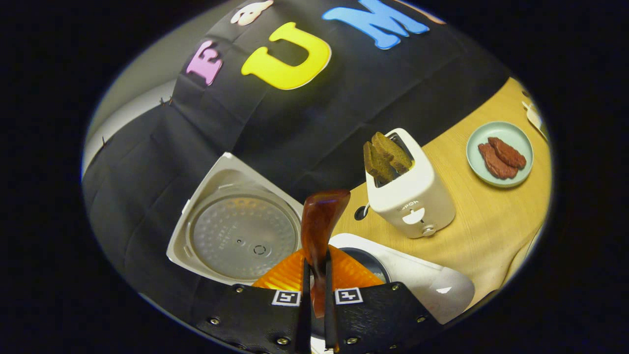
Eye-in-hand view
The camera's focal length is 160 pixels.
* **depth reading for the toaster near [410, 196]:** 19.0 centimeters
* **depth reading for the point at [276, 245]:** 23.4 centimeters
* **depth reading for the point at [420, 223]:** 21.5 centimeters
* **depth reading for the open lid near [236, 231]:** 20.2 centimeters
